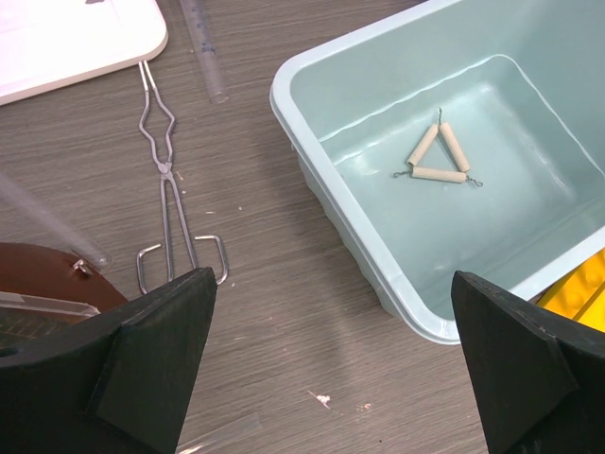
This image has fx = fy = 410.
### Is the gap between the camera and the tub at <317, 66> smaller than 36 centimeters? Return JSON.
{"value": true}

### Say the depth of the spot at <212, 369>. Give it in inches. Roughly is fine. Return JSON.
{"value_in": 14}

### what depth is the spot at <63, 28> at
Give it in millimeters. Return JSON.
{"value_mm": 444}

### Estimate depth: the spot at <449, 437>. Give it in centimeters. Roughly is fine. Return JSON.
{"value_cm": 34}

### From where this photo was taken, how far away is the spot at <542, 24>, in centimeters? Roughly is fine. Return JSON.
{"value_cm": 36}

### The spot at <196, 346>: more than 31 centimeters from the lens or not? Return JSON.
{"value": false}

